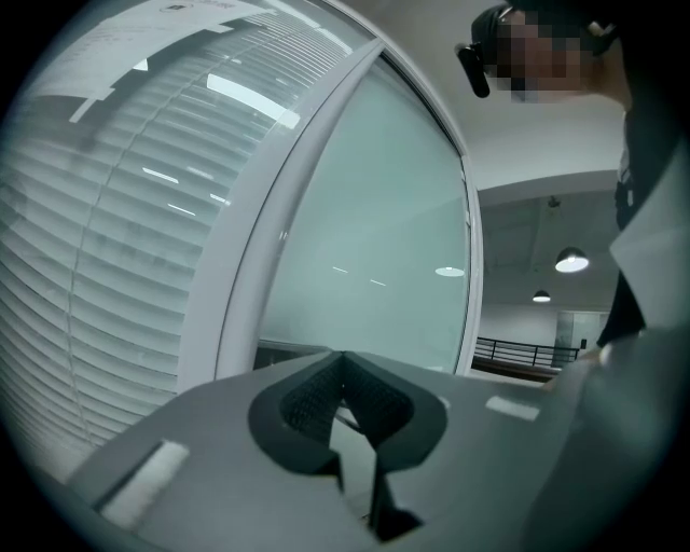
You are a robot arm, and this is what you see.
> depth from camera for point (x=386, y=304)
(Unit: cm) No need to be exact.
~29 cm
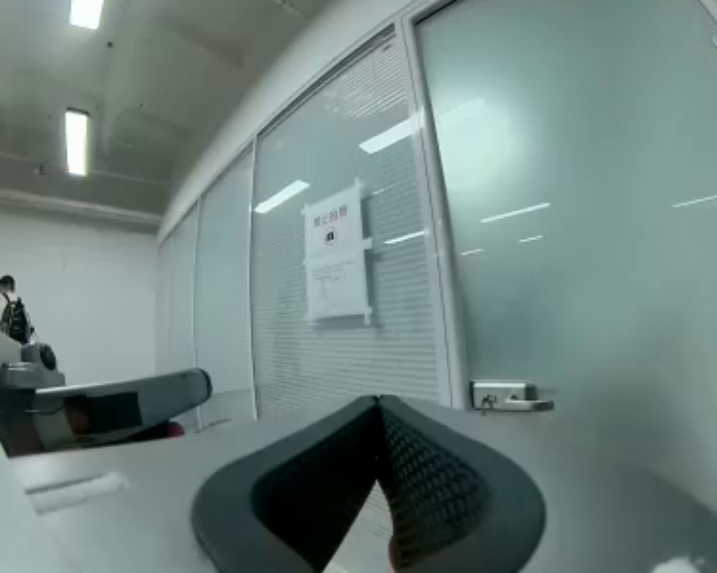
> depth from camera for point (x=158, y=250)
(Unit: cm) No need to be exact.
~338 cm
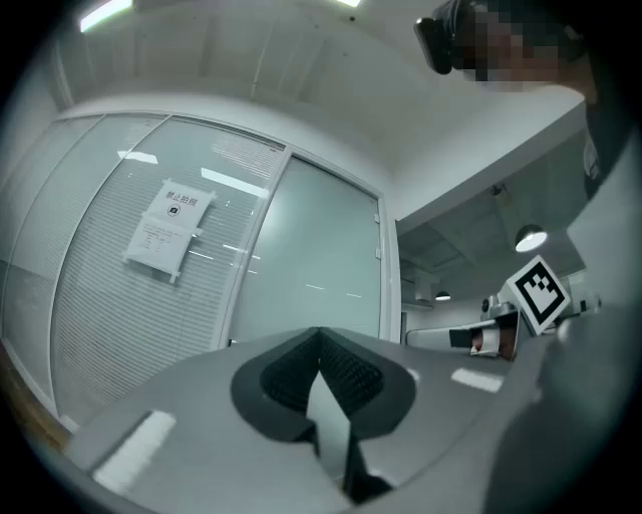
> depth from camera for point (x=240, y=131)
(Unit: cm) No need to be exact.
~72 cm
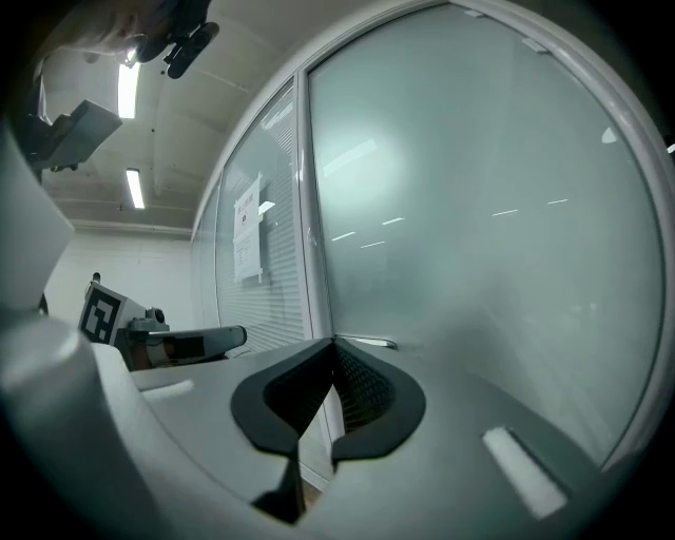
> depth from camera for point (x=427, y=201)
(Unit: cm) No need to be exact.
~26 cm
